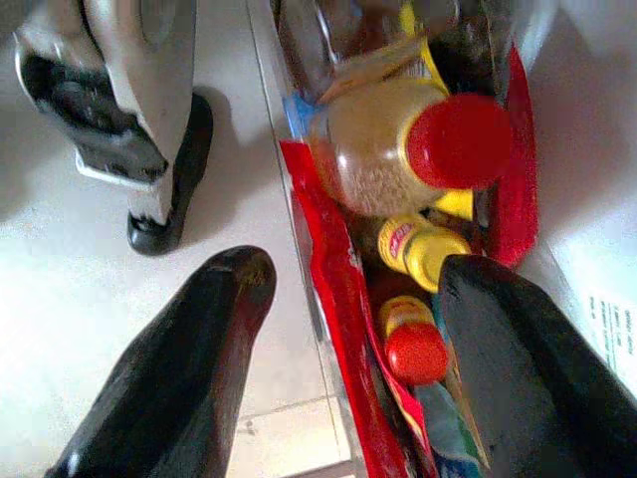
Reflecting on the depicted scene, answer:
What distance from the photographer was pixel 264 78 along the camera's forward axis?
0.538m

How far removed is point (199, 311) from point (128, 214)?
533mm

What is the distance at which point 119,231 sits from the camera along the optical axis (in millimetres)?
559

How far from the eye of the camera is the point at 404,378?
229 mm

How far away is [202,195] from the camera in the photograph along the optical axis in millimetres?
564

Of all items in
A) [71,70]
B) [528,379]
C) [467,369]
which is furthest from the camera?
[71,70]

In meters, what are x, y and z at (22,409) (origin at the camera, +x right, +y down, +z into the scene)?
(-0.445, 0.269, 0.616)

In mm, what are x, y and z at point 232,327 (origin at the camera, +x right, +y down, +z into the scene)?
(-14, 16, 69)

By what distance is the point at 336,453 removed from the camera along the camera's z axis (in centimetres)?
69.1

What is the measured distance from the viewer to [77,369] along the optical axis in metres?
0.614

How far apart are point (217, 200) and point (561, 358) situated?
54.0cm

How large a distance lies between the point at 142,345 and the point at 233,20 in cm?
54.6

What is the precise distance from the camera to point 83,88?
22.7cm

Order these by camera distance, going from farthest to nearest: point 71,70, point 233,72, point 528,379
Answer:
point 233,72 > point 71,70 > point 528,379

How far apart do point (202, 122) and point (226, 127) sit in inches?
1.26

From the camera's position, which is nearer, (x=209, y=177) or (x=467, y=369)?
(x=467, y=369)

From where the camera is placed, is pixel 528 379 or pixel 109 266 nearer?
pixel 528 379

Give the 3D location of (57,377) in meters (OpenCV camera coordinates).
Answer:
(-0.391, 0.220, 0.612)

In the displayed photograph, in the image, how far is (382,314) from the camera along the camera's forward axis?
0.832 ft

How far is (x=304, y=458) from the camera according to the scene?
2.244ft

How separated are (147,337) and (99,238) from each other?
568 millimetres

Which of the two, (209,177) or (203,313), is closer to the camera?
(203,313)

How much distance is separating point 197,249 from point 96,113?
356mm
